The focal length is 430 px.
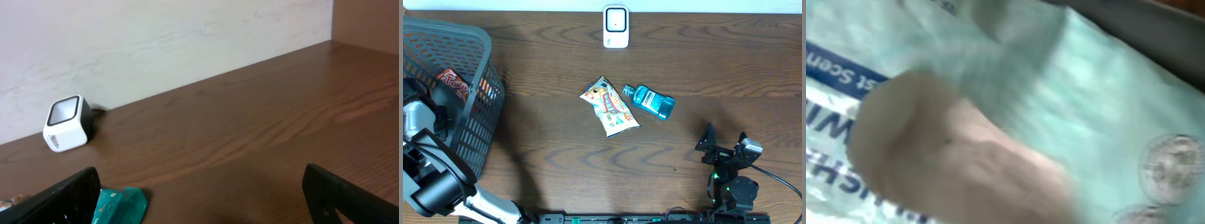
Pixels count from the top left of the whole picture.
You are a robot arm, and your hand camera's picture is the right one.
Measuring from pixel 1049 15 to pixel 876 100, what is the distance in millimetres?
38

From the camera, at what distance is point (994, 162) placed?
0.297 ft

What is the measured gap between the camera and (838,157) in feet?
0.28

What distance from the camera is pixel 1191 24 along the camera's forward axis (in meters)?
0.09

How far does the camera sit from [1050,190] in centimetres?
8.9

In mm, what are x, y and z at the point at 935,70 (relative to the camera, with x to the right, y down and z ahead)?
(-13, -8, 90)

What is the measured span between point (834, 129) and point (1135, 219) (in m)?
0.06

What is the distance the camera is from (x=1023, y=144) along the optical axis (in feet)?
0.30

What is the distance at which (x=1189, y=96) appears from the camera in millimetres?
89

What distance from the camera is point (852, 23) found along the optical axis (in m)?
0.09

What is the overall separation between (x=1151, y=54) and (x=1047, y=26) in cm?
2.4

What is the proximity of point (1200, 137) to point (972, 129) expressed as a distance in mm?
49

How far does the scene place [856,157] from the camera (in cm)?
8.5

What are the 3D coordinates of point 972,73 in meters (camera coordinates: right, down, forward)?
(-0.006, -0.008, 0.091)

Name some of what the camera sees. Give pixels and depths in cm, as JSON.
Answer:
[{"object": "flap label", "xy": [958, 168], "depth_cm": 9.0}, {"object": "wipes pack", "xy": [1109, 102], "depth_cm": 8.8}]
